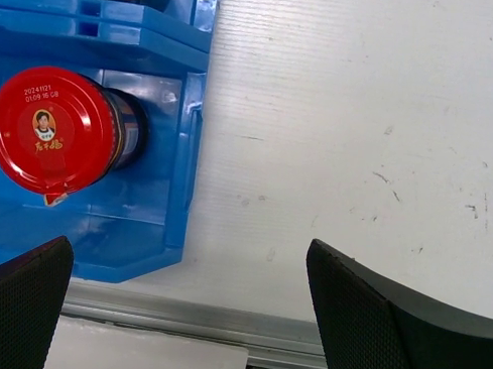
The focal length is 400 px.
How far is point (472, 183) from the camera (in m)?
0.34
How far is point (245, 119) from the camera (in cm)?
33.2
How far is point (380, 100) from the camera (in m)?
0.33
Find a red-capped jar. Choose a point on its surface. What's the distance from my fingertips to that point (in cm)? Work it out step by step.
Where the fingertips would meet: pixel (188, 248), depth: about 14.9 cm
Red-capped jar: pixel (62, 130), depth: about 20.0 cm
Forward = object depth - fingertip depth = 20.0 - 14.9 = 5.1 cm
Right of the fingertips: about -6.6 cm
Down from the fingertips: about -5.4 cm
Distance = sqrt(forward^2 + right^2 + down^2) = sqrt(5.1^2 + (-6.6)^2 + (-5.4)^2) = 9.9 cm
